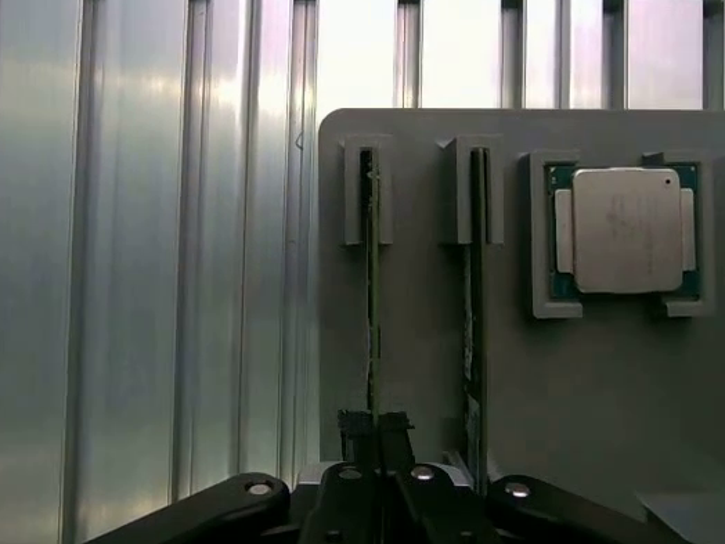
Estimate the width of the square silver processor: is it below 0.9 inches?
No
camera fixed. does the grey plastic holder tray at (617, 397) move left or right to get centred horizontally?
Left
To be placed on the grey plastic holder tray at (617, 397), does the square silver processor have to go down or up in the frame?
Down
